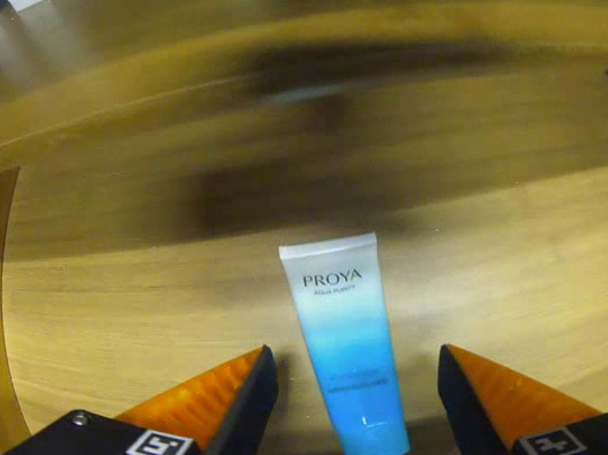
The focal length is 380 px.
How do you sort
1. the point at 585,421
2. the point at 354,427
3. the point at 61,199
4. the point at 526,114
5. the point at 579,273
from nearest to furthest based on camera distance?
the point at 585,421 < the point at 354,427 < the point at 579,273 < the point at 526,114 < the point at 61,199

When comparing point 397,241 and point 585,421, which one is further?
point 397,241

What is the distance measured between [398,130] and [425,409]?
17.4cm

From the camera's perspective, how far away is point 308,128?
212mm

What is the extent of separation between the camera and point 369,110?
211mm

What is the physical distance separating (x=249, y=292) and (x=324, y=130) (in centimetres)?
11.1

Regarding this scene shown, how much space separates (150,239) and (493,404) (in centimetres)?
19.1

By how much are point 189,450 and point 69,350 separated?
16.5cm

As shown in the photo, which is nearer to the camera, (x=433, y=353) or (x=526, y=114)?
(x=433, y=353)

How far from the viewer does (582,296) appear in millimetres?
158

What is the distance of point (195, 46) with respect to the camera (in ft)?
0.321

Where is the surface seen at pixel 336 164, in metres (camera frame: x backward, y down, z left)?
(-0.203, -0.040, -0.017)

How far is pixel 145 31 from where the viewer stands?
0.107 m

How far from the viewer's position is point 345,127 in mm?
209

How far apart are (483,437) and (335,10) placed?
153 millimetres

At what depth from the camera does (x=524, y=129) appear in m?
0.194

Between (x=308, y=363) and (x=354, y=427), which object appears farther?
(x=308, y=363)

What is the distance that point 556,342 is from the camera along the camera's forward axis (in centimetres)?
15.4

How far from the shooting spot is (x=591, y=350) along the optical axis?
0.148 m

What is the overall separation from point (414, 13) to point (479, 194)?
0.413ft

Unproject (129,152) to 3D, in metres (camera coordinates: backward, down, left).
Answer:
(-0.228, -0.054, 0.117)

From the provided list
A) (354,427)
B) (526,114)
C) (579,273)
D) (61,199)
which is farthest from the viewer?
(61,199)

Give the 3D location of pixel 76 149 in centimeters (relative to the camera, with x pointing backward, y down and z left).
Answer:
(-23.9, -6.1, 17.1)
